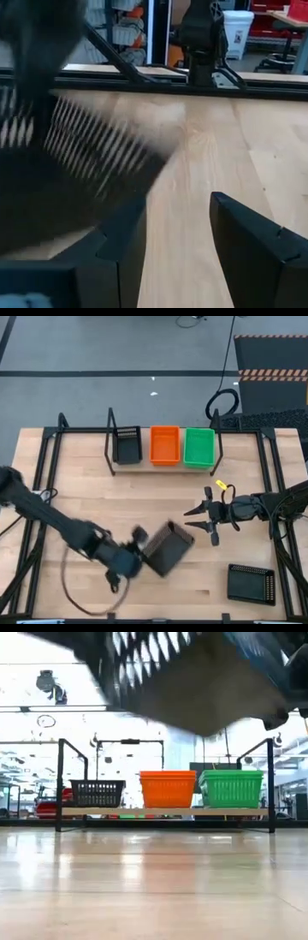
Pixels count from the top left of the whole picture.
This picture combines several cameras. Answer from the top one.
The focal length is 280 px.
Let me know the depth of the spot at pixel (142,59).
I'd estimate 265.6 cm.
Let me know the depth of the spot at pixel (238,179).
I'd estimate 36.3 cm.
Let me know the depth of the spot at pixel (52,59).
I'd estimate 23.2 cm.
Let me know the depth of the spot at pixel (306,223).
I'd estimate 30.4 cm.
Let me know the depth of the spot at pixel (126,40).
I'd estimate 255.7 cm.
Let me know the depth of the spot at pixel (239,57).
I'd estimate 355.6 cm.
